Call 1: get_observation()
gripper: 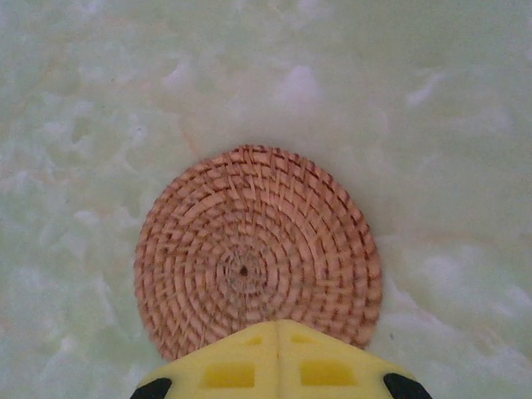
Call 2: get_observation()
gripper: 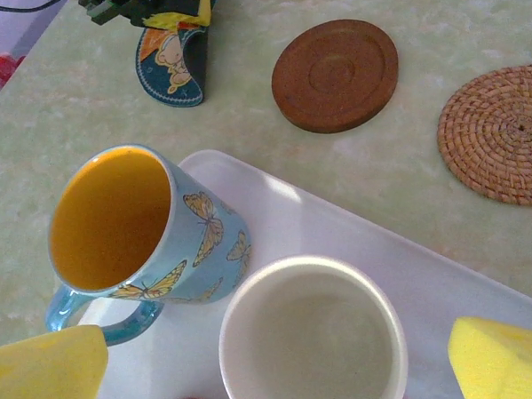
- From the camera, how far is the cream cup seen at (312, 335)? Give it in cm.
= 23.5
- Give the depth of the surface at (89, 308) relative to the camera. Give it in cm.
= 30.5
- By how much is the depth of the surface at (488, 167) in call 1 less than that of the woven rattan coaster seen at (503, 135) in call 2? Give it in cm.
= 11.3
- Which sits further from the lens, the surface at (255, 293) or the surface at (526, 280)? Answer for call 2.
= surface at (526, 280)
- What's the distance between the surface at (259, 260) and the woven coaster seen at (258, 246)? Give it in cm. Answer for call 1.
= 0.6
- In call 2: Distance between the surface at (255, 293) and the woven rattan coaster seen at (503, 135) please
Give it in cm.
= 20.9
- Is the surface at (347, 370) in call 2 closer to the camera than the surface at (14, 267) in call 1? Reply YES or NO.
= NO
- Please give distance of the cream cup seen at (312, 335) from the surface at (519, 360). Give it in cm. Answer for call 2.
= 18.0
